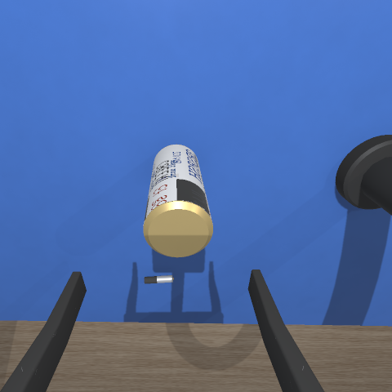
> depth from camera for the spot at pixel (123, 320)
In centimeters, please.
Approximately 44.2 centimeters.
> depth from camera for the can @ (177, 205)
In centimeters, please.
Approximately 17.9 centimeters.
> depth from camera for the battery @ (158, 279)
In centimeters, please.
Approximately 38.6 centimeters.
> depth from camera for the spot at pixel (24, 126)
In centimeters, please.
Approximately 26.6 centimeters.
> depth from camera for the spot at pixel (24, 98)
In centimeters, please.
Approximately 25.3 centimeters.
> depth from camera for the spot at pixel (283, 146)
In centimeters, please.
Approximately 30.6 centimeters.
